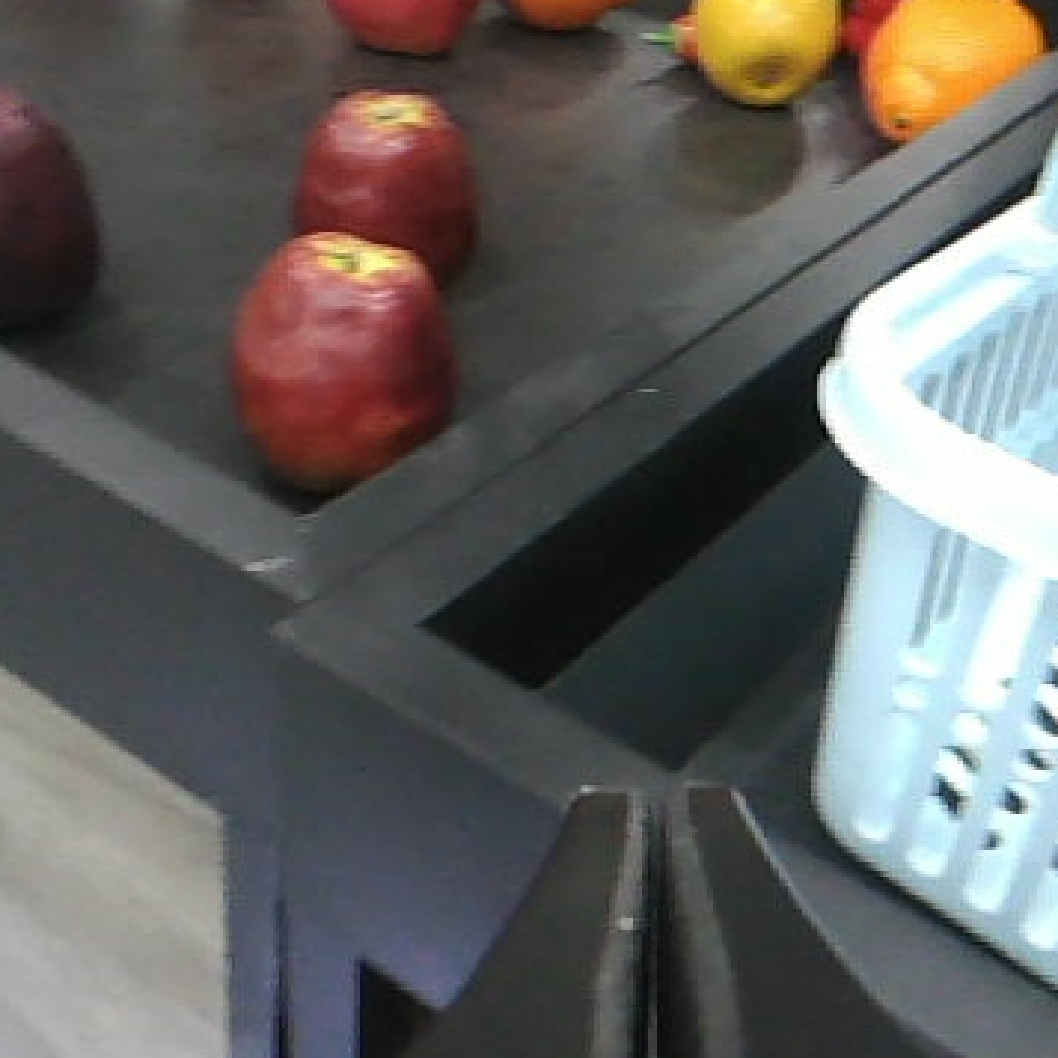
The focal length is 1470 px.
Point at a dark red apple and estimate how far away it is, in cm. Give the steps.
Location: (343, 370)
Opposite edges: (236, 404), (438, 303)
Size in pixels = sqrt((438 - 236)^2 + (404 - 303)^2) = 226 px
True size: about 7.5 cm
Distance = focal length * true size / size in pixels = 1470 * 7.5 / 226 = 48.8 cm
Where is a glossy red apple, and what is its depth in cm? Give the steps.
Location: (384, 167)
Opposite edges: (307, 142), (474, 205)
Size in pixels = sqrt((474 - 307)^2 + (205 - 142)^2) = 178 px
True size: about 7.1 cm
Distance = focal length * true size / size in pixels = 1470 * 7.1 / 178 = 58.6 cm
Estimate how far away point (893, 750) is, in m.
0.366
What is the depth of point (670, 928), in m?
0.103
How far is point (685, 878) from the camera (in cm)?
10.0
